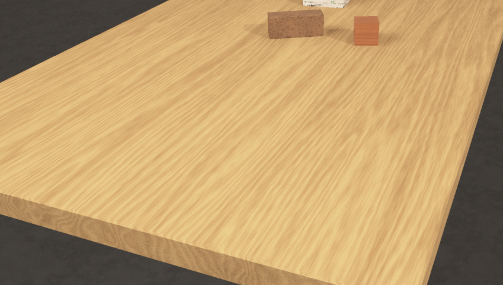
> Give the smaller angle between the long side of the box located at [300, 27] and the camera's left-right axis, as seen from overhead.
3°.
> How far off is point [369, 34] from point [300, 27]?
10.4 cm.
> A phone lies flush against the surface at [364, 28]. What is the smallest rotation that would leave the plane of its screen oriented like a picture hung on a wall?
0°.
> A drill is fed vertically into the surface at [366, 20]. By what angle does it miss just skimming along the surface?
89°.
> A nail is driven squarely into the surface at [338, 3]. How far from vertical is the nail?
90°.
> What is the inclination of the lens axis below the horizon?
29°.
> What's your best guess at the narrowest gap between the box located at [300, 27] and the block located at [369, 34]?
4.4 cm.
